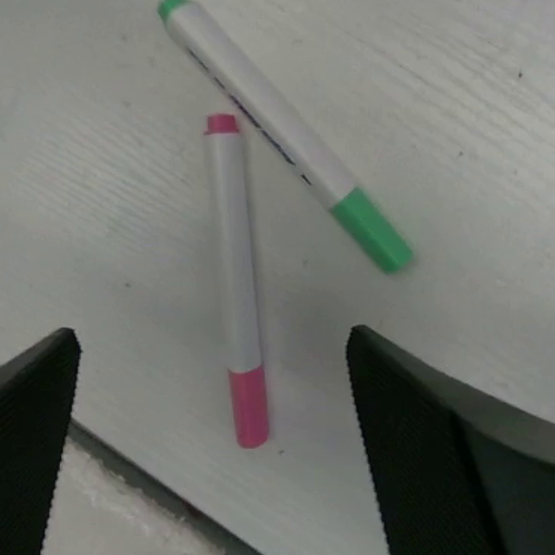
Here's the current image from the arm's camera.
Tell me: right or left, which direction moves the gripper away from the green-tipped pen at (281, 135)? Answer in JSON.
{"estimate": "left"}
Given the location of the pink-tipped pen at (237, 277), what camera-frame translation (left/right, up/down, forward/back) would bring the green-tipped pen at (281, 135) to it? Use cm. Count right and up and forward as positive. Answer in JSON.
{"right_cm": -1.5, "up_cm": -4.9, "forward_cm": 1.6}
